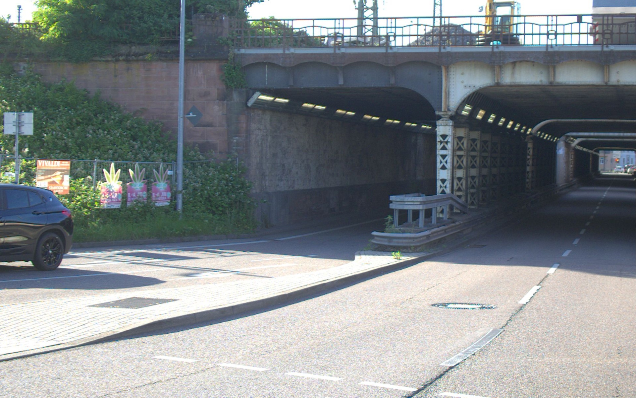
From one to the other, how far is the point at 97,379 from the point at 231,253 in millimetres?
17285

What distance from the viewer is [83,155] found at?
108 feet

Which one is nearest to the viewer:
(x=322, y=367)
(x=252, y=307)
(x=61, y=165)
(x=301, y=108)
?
(x=322, y=367)

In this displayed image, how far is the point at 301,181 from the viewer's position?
40139 mm

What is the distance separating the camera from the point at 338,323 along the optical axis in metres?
12.9

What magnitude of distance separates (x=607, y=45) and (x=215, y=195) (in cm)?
1200

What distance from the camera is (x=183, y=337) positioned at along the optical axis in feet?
37.4

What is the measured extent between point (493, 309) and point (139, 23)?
23.6m

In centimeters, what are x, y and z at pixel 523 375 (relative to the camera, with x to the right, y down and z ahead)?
(175, 151, 957)

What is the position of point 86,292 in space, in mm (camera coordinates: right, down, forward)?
(-3258, 1369, 16128)

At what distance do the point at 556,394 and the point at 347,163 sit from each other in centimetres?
3787

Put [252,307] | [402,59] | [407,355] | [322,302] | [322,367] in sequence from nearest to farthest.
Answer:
1. [322,367]
2. [407,355]
3. [252,307]
4. [322,302]
5. [402,59]

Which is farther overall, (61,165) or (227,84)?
(227,84)

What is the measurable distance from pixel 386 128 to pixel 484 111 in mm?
15798

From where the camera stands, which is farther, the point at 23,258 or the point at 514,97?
the point at 514,97

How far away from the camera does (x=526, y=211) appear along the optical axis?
167 feet

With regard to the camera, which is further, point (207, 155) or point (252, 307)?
point (207, 155)

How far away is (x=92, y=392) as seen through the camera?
8238 millimetres

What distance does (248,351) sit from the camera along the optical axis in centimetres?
1042

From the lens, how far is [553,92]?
36.2m

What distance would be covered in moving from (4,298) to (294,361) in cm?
640

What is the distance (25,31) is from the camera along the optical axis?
37.3 meters

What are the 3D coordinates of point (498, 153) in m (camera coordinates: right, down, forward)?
(7.04, -1.60, 43.82)
